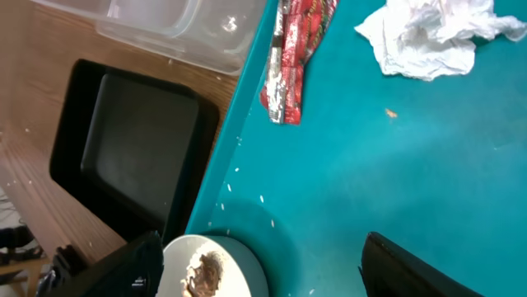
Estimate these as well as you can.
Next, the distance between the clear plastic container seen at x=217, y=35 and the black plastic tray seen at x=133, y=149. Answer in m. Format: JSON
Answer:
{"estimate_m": 0.220}
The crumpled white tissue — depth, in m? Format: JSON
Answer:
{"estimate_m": 0.189}
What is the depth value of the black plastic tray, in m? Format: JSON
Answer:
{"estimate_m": 0.370}
